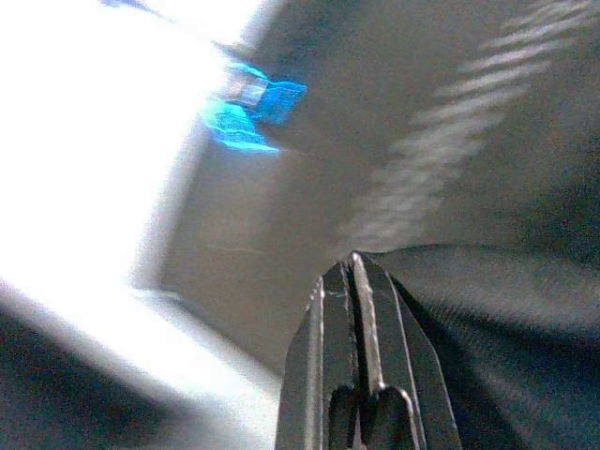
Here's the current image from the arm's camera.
- As seen in the photo, which lies farther from the camera: the dark cloth at x=505, y=320 or pixel x=342, y=224?
- pixel x=342, y=224
- How far into the scene is pixel x=180, y=203, counting from the camera? No need to be exact. Spell it out.
- twenty-eight centimetres
- Estimate the distance that separates the dark cloth at x=505, y=320 and pixel x=376, y=365. No need to be exact. Spell it out.
- four centimetres
- Ranking pixel x=403, y=157 and pixel x=305, y=388 by distance from the camera, which comes out farther?
- pixel x=403, y=157
- How far is it from pixel x=403, y=157 over to pixel x=527, y=427? No need to be exact. Spell it out.
- twenty centimetres
- please estimate depth for pixel x=527, y=427
No need to be exact. Spell it out.
- nine centimetres
- If I'm looking through this camera, how far away is pixel x=529, y=406? No need to be exact. Spell it out.
- nine centimetres
- What's the depth of pixel x=376, y=365 in this frame? No need to be exact. Spell it out.
- seven centimetres
